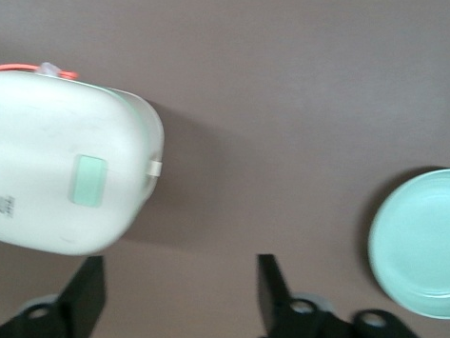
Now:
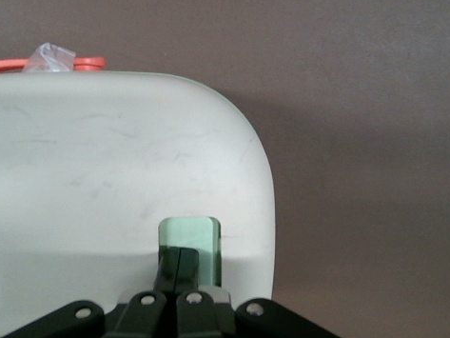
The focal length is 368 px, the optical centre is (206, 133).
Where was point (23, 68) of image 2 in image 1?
[34, 70]
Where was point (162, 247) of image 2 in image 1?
[75, 167]
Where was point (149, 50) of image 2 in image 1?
[121, 70]
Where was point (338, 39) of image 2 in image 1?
[241, 87]
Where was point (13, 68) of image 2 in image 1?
[29, 69]
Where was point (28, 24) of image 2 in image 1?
[49, 38]
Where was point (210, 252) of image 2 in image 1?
[99, 175]
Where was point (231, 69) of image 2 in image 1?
[170, 93]
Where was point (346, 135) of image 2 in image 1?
[237, 151]
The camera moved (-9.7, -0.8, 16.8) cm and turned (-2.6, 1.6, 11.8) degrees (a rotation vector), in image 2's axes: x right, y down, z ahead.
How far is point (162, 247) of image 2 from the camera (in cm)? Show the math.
Same point in image 1: (75, 167)
Lens distortion: small
Corrected for the turn = (75, 167) rotated by (2.6, -1.6, -11.8) degrees = (72, 178)
Parallax in x = 72 - 162 = -90 px
Pixels from centre = 72 - 206 = -134 px
Depth = (focal length · move right - pixels from centre · move ahead) / parallax = (368 · (-9.7) - (-134) · 16.8) / (-90) = (-3569.6 - (-2251.2)) / (-90) = -1318.4 / (-90) = 14.6 cm
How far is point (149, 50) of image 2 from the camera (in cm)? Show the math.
Same point in image 1: (121, 70)
Lens distortion: small
Corrected for the turn = (121, 70) rotated by (2.6, -1.6, -11.8) degrees = (96, 72)
Parallax in x = 96 - 149 = -53 px
Pixels from centre = 96 - 206 = -110 px
Depth = (focal length · move right - pixels from centre · move ahead) / parallax = (368 · (-9.7) - (-110) · 16.8) / (-53) = (-3569.6 - (-1848)) / (-53) = -1721.6 / (-53) = 32.5 cm
